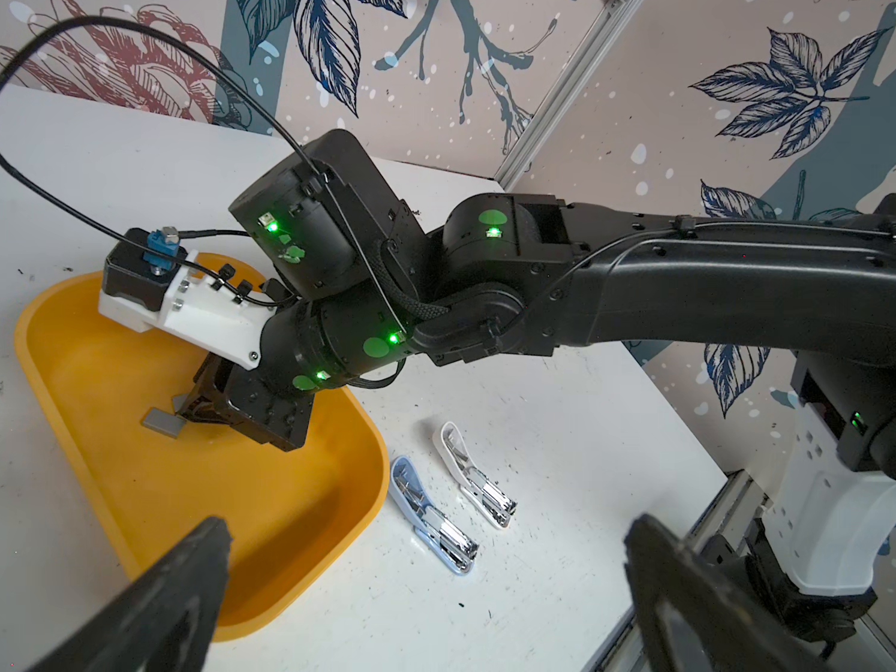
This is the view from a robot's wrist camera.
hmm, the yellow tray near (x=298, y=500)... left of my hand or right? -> Left
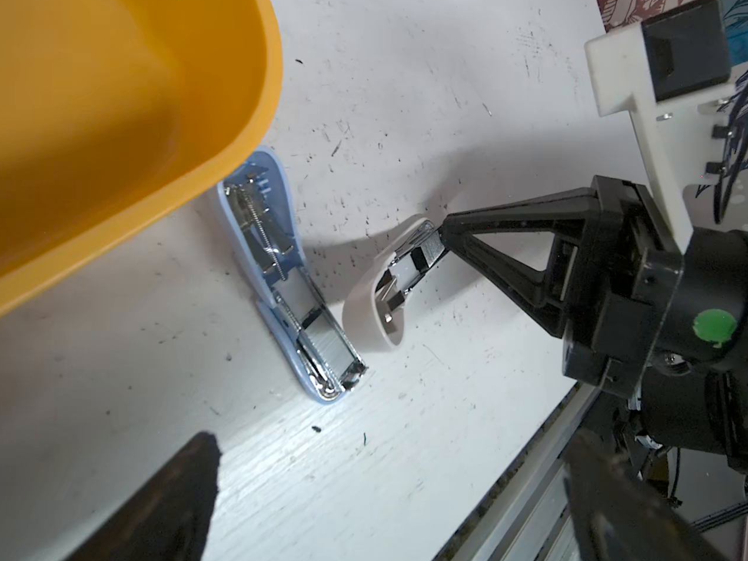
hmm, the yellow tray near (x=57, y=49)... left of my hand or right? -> Left
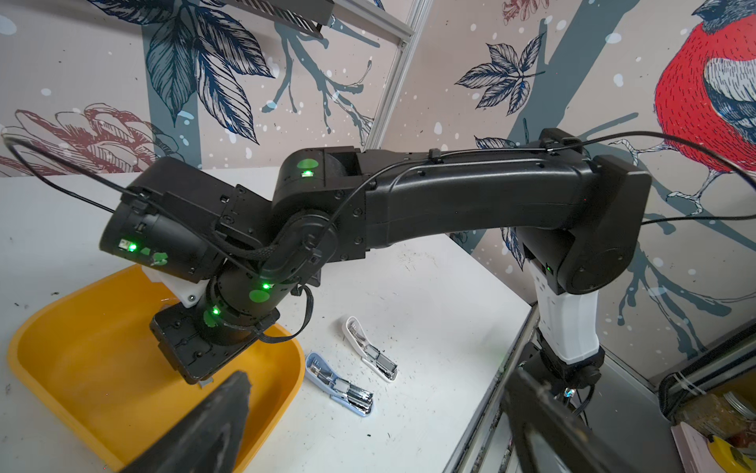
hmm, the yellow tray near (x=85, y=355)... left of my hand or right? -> Left
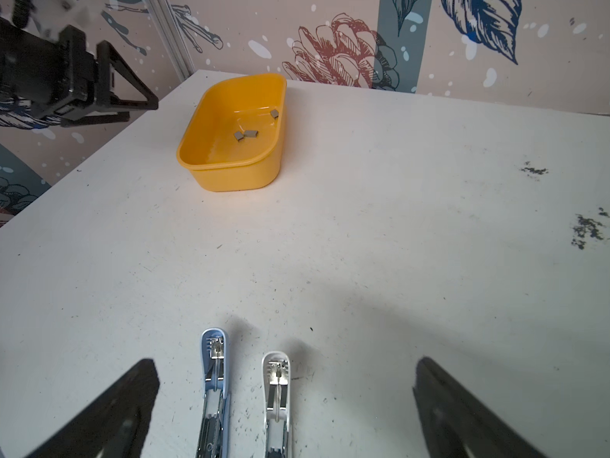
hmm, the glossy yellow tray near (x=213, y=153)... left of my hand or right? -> Left
